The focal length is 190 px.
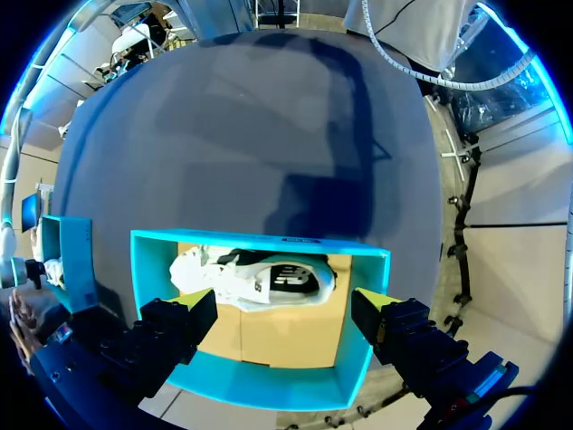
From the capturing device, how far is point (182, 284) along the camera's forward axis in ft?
0.94

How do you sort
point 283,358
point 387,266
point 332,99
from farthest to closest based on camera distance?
point 332,99, point 283,358, point 387,266

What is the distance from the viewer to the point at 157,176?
1.231 ft

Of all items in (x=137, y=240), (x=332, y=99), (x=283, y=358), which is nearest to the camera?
(x=137, y=240)

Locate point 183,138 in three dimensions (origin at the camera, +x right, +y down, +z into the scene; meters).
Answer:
(-0.242, -0.180, 0.378)

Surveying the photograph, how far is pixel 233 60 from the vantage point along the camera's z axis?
0.39m

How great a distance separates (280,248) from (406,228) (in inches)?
11.58

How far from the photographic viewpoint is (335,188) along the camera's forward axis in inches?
14.12

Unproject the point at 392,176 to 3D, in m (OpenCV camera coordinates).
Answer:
(0.224, -0.083, 0.357)

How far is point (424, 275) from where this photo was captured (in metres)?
0.34

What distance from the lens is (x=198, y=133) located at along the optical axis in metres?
0.38

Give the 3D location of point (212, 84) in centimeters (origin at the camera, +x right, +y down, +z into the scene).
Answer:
(-19.2, -34.0, 38.6)

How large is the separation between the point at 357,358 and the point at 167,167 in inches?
21.37

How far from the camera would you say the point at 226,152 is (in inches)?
14.61

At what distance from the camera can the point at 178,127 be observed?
0.38 metres

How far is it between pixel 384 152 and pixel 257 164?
270mm

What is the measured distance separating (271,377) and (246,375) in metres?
0.05

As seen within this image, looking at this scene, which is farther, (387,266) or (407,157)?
(407,157)

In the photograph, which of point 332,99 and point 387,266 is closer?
point 387,266

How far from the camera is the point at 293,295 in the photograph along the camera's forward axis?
11.21 inches

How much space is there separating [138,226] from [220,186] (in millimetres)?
250

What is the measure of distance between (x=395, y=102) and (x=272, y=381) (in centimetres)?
69.6

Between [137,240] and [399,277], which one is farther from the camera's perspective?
[399,277]
